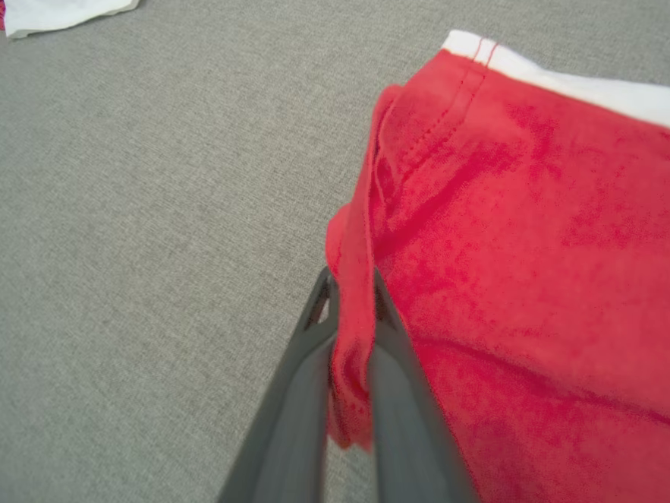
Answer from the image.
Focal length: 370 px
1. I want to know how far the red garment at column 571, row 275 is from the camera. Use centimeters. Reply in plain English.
Estimated at 14.5 cm.
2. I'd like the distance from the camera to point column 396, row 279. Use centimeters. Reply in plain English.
Estimated at 15.1 cm.
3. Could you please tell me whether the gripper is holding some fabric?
Yes, it is.
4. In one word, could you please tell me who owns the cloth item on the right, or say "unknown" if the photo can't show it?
Unknown
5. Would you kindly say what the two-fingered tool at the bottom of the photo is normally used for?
Gripping and picking up objects.
